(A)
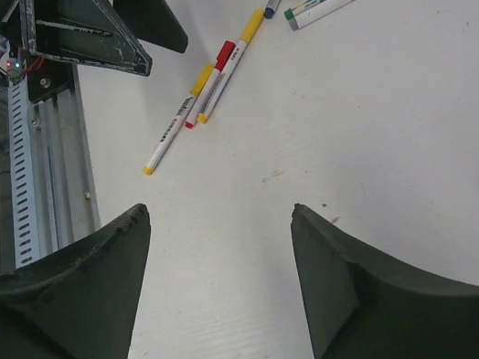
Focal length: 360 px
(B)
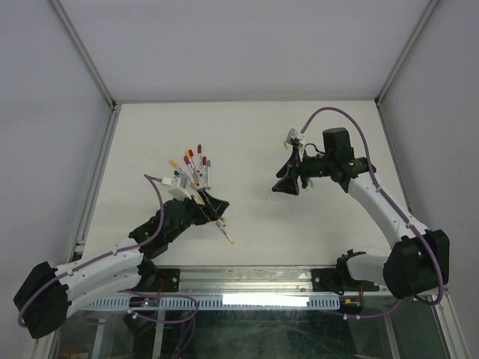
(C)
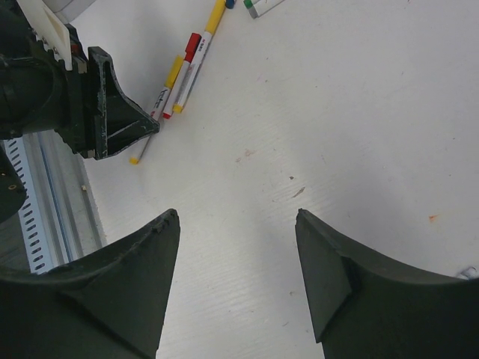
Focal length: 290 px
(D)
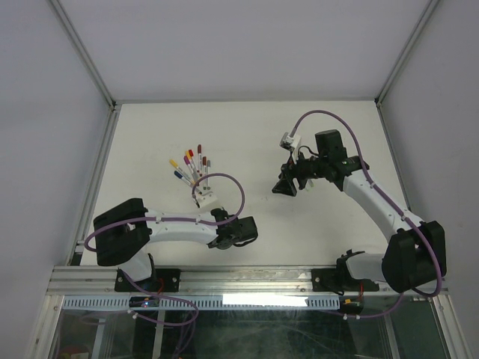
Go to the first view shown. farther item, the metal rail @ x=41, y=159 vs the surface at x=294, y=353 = metal rail @ x=41, y=159
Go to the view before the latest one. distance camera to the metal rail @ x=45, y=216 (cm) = 38
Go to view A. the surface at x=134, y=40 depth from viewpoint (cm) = 24
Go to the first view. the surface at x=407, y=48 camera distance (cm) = 33
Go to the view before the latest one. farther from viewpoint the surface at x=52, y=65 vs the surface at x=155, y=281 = surface at x=52, y=65
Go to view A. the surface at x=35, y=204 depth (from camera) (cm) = 43
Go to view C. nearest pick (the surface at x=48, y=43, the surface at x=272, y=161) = surface at x=48, y=43
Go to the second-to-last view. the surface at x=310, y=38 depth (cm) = 31
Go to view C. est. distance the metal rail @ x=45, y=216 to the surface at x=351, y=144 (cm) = 39
